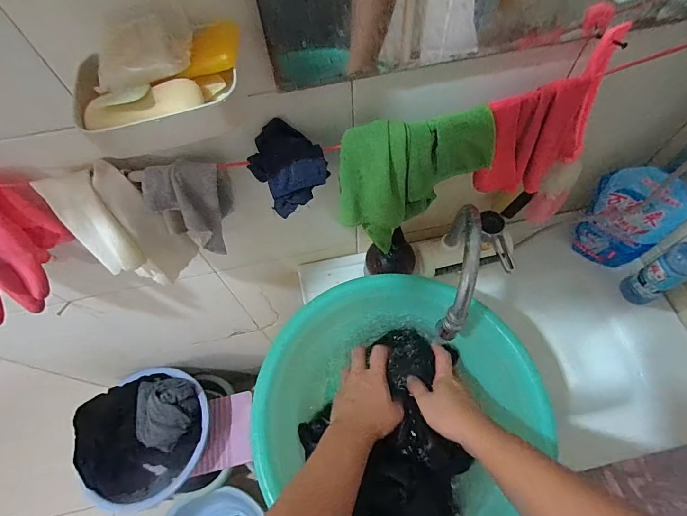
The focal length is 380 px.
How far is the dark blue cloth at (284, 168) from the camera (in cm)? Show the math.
Opposite edges: (261, 128), (312, 198)
Actual size: about 9.1 cm
Apparent size = sqrt((312 - 261)^2 + (198 - 128)^2) = 87 px
Depth = focal length * actual size / apparent size = 380 * 9.1 / 87 = 39.7 cm
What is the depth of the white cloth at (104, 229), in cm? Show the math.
Opposite edges: (65, 175), (174, 280)
Actual size: about 16.7 cm
Apparent size = sqrt((174 - 65)^2 + (280 - 175)^2) = 151 px
Depth = focal length * actual size / apparent size = 380 * 16.7 / 151 = 42.0 cm
